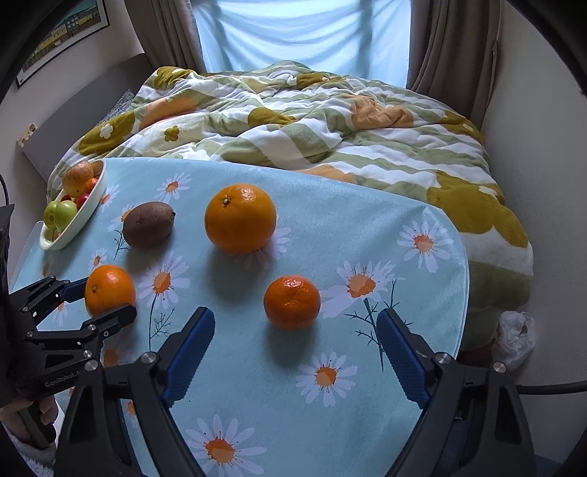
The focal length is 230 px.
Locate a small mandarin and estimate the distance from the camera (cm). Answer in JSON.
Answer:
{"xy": [292, 302], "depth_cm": 13.7}

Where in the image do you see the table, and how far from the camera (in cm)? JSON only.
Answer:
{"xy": [385, 228], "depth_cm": 19.4}

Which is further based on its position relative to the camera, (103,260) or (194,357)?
(103,260)

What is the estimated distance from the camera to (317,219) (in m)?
0.204

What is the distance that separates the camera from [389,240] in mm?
187

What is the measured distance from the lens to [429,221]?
0.630 ft

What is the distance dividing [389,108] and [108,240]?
0.818 meters

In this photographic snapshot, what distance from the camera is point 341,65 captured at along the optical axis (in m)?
0.966

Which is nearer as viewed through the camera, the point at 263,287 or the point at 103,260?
the point at 263,287

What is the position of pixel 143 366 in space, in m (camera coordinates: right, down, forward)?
(-0.054, 0.041, 0.060)

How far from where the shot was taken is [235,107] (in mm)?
659

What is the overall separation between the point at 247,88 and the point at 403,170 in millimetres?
688

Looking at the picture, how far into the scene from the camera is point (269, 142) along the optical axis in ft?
1.492

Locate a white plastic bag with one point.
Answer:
[514, 339]

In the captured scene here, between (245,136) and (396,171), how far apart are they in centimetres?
34.8

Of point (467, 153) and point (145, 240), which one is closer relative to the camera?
point (145, 240)

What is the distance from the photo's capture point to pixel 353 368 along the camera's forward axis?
5.48 inches

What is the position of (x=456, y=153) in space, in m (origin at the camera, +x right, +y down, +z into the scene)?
(0.464, -0.277, 0.474)

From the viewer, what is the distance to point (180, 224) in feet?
0.713

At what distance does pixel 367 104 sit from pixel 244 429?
2.667 feet

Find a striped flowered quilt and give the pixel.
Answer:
(294, 121)
